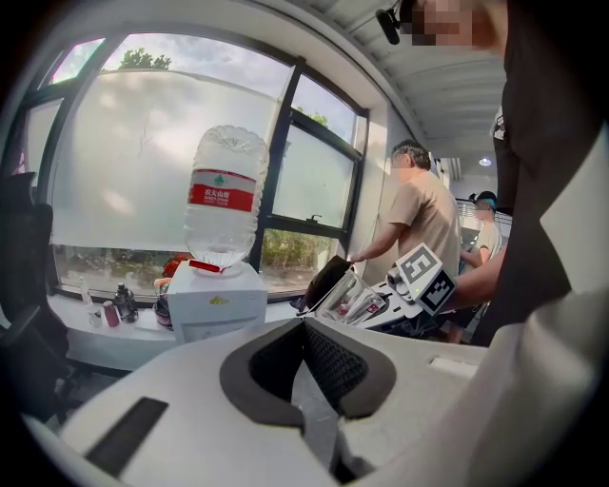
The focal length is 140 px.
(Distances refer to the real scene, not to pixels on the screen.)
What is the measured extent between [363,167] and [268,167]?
1045 mm

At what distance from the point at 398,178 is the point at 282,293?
1.47m

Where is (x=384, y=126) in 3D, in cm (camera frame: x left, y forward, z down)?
(-85.9, 114.4, -123.8)

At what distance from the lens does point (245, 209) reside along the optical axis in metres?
0.40

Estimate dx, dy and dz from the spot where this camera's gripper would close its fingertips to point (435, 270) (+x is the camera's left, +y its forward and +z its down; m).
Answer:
(-0.173, 0.045, -0.017)

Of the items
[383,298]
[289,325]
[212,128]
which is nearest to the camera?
[289,325]

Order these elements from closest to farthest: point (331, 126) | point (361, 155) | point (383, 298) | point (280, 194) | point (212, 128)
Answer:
point (383, 298), point (212, 128), point (280, 194), point (331, 126), point (361, 155)

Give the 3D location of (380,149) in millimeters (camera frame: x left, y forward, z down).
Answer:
(-780, 1206, -961)

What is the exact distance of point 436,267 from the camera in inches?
6.13

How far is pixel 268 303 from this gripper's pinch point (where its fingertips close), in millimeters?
1152

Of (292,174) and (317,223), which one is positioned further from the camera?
(317,223)

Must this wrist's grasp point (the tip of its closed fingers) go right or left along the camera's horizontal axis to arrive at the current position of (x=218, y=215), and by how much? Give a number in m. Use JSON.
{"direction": "left", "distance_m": 0.242}

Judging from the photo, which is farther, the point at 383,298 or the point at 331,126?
the point at 331,126

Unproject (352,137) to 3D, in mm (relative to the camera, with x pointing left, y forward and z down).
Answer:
(-572, 1402, -1246)

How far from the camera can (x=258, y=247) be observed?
957 mm

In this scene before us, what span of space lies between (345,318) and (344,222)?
4.362ft

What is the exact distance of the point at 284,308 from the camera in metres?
1.11

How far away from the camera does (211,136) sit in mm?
318

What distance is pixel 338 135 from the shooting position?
1.28 meters

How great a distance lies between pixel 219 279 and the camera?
411mm

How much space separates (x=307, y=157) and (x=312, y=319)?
123.8cm

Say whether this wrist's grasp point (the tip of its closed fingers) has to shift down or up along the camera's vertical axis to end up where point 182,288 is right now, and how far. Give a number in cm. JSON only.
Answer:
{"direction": "down", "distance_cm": 6.9}

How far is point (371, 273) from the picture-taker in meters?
1.23

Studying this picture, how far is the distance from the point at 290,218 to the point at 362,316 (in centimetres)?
93.8

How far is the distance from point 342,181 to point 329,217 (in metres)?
0.39

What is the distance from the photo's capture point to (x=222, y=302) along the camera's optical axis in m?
0.37
